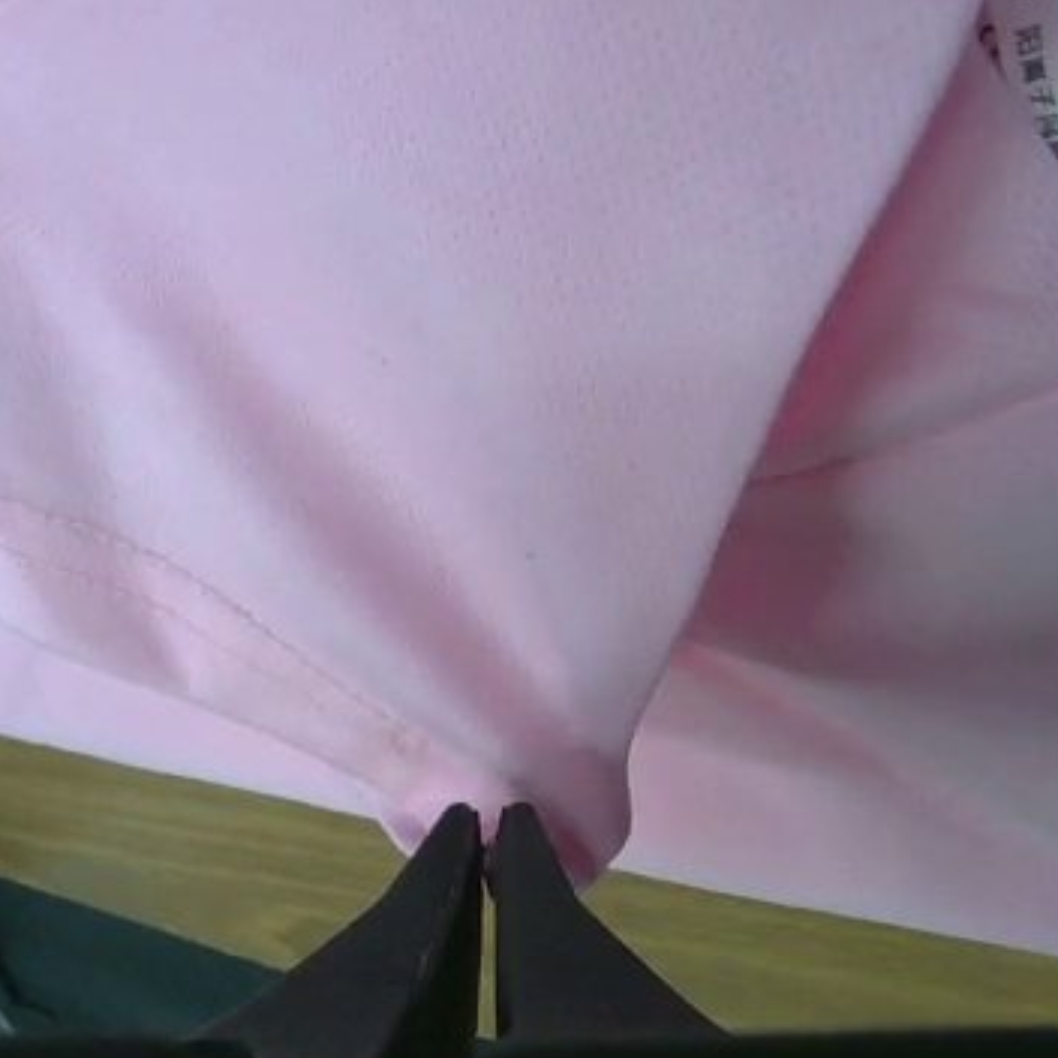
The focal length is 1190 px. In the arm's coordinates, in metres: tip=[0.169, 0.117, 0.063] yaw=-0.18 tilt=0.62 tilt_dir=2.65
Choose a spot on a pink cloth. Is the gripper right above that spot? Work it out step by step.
Pink cloth: pixel (395, 383)
Spot straight below the gripper: (538, 778)
Gap right in the picture ≈ -0.029 m
Gap up in the picture ≈ 0.042 m
Picture right, in the arm's axes = (cos(yaw), sin(yaw)) = (cos(-0.18), sin(-0.18)) = (0.984, -0.179)
Picture up, in the arm's axes = (-sin(yaw), cos(yaw)) = (0.179, 0.984)
Move = gap right × picture right + gap up × picture up = -0.029 × (0.984, -0.179) + 0.042 × (0.179, 0.984) = (-0.021, 0.047) m
Target = tip + move = (0.169, 0.117) + (-0.021, 0.047) = (0.148, 0.164) m
Distance to move = √((-0.021)² + 0.047²) = 0.051 m
Lined up (within 0.02 m)? 0.051 ≥ 0.02, so no
